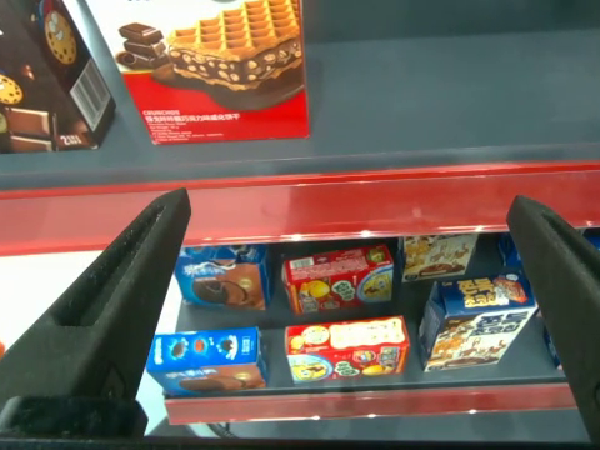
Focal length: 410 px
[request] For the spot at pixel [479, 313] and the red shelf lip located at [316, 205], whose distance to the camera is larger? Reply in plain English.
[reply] The spot at pixel [479, 313] lies farther out.
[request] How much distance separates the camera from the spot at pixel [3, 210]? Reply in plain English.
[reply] Close to 230 mm.
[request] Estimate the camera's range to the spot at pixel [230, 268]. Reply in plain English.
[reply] The spot at pixel [230, 268] sits about 553 mm away.
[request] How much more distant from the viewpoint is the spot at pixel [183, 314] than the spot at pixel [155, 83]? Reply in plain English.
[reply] That's about 392 mm.
